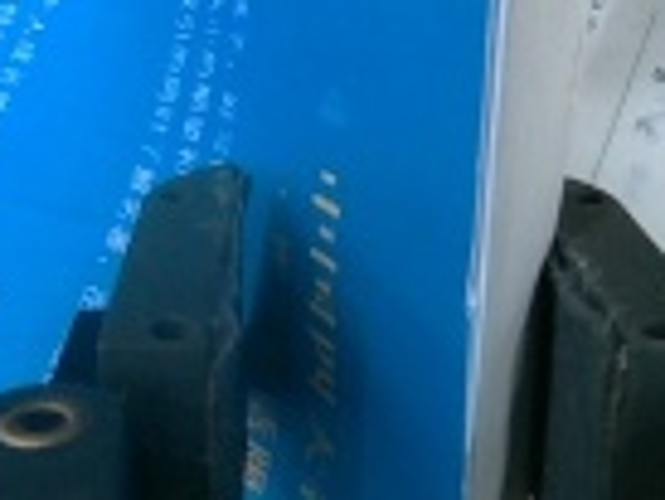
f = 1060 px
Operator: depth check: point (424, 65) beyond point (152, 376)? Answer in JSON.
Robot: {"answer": true}
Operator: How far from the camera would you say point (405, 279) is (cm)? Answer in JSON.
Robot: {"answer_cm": 9.3}
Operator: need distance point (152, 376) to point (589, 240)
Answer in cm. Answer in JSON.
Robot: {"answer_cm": 3.9}
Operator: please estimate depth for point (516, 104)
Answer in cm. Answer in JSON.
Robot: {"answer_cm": 8.4}
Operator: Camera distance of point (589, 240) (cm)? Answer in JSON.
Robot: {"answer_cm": 9.1}
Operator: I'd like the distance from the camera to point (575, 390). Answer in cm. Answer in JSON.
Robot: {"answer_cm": 8.4}
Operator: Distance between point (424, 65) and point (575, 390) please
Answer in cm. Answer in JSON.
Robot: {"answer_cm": 3.2}
